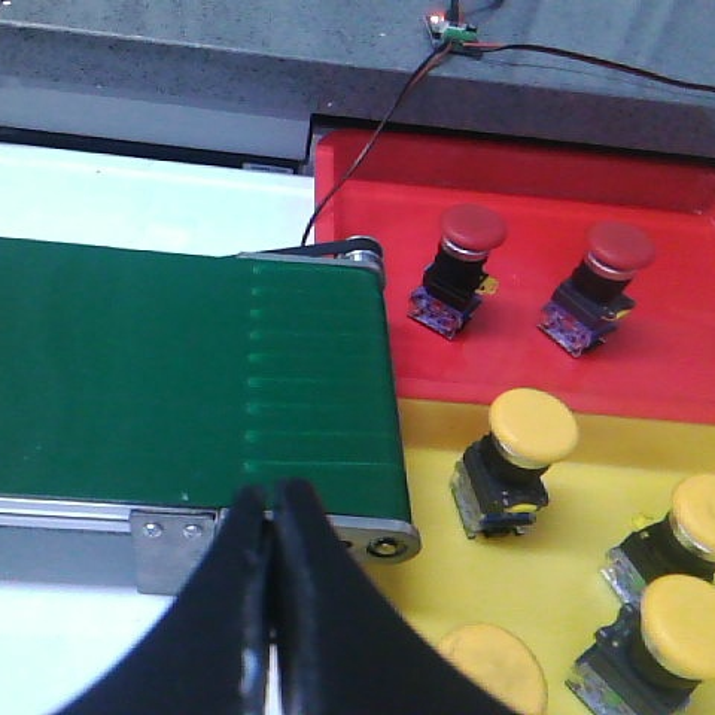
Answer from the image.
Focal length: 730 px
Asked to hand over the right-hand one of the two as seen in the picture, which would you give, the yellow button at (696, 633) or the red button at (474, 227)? The yellow button.
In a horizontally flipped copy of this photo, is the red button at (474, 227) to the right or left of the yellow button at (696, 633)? Right.
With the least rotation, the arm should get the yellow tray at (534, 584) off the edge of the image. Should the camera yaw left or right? Left.
